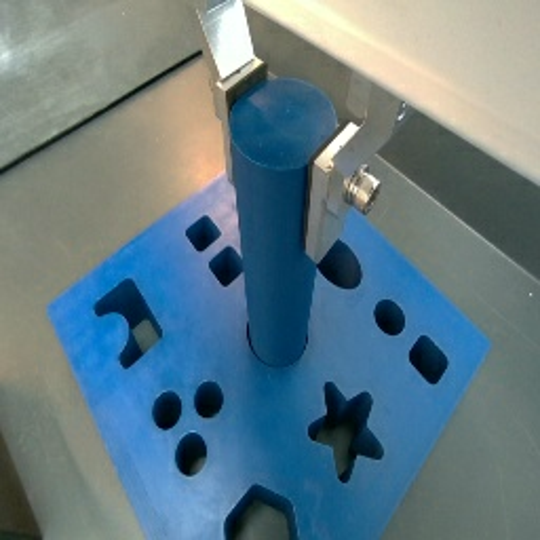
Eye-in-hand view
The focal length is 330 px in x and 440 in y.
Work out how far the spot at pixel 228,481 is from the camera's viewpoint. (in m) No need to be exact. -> 0.19
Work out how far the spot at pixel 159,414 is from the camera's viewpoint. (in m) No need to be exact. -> 0.21
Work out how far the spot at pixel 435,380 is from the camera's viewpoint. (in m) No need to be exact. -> 0.23
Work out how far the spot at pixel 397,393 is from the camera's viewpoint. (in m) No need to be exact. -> 0.21
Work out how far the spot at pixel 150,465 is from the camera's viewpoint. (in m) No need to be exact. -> 0.19
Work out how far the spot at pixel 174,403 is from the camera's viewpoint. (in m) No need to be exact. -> 0.22
